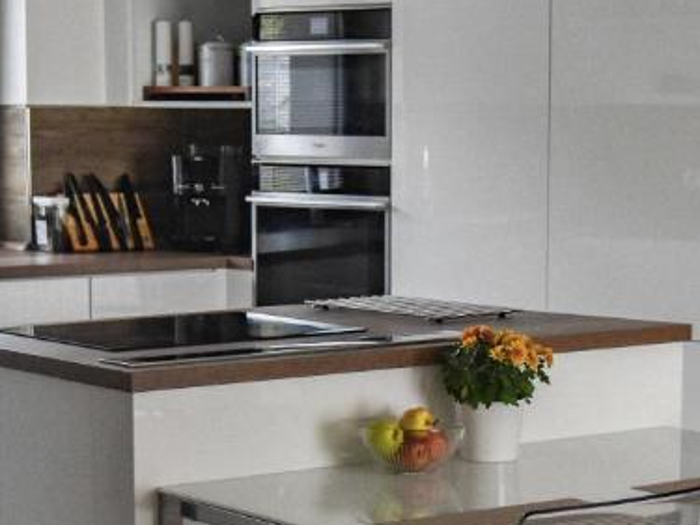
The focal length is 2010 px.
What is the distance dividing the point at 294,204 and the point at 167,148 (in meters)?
0.97

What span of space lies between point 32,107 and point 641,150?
2353 mm

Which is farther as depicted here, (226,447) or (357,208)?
(357,208)

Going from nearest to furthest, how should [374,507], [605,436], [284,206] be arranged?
[374,507], [605,436], [284,206]

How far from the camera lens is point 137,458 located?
3.80m

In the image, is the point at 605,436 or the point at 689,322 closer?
the point at 605,436

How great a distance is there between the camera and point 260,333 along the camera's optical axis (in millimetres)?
4481

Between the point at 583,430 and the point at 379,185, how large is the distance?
201 centimetres

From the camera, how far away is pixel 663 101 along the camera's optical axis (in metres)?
5.48

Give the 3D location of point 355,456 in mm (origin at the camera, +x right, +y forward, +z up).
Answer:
(11, 4114, -399)

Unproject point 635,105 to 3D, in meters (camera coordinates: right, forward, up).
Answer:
(0.79, 5.55, 0.43)

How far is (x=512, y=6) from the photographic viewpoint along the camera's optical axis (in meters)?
5.86

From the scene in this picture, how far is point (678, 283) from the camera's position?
5.48m

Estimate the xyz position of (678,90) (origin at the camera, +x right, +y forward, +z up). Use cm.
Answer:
(89, 545, 46)

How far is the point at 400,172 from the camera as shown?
6.26m

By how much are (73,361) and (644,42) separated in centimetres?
223

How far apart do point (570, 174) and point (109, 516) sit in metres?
2.29

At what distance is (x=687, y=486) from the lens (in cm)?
377

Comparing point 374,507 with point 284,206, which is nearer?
point 374,507

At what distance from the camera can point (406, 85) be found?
620 cm

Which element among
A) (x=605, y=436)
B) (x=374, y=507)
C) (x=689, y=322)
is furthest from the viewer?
(x=689, y=322)

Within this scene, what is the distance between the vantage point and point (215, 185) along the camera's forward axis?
7.11m

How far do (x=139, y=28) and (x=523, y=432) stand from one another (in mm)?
3081
